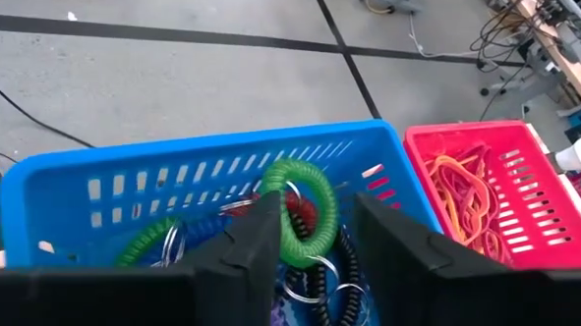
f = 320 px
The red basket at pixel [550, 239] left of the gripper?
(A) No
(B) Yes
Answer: A
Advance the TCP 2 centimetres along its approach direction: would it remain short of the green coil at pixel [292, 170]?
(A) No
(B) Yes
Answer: B
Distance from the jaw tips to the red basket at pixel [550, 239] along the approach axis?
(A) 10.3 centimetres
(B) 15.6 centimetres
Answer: A
